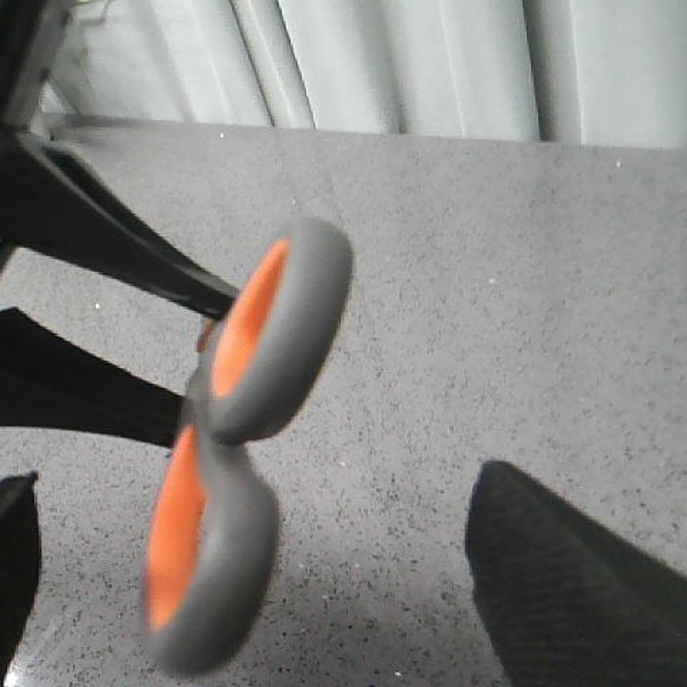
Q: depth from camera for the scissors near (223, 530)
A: Looking through the camera, the scissors near (223, 530) is about 101 mm away.
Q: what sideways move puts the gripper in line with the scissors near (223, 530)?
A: The lateral shift required before the jaws line up with the scissors near (223, 530) is 6 mm left.
